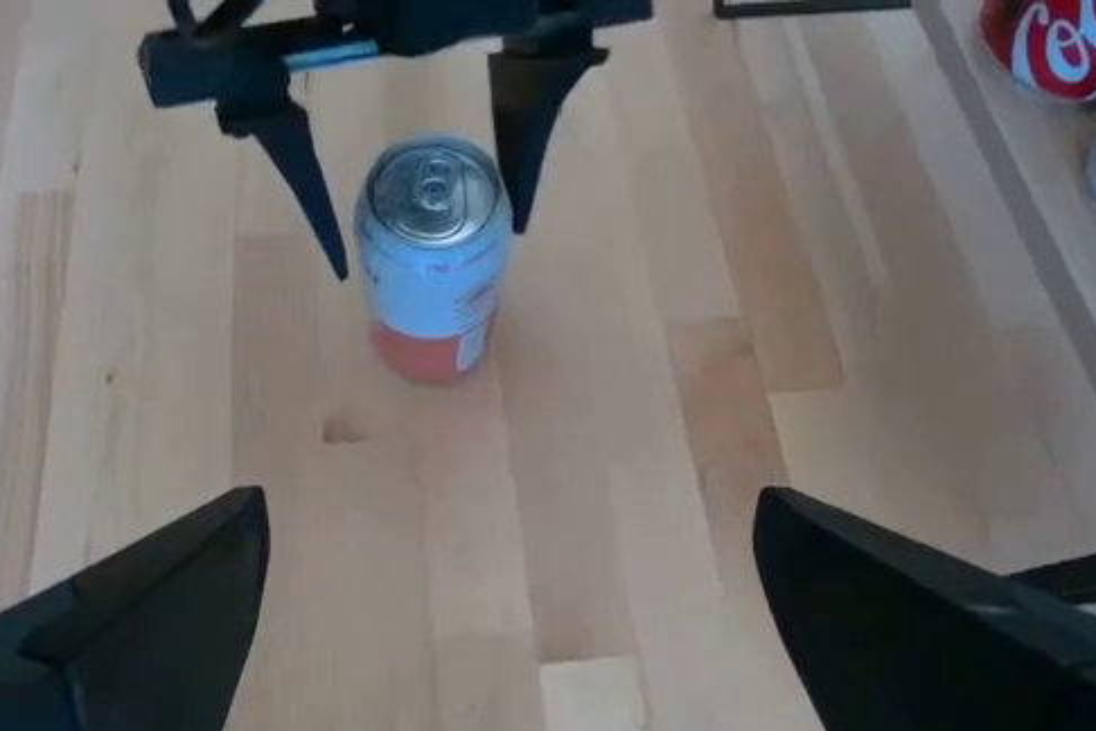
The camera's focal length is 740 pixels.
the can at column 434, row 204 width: 6.1 cm
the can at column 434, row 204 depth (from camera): 28.6 cm
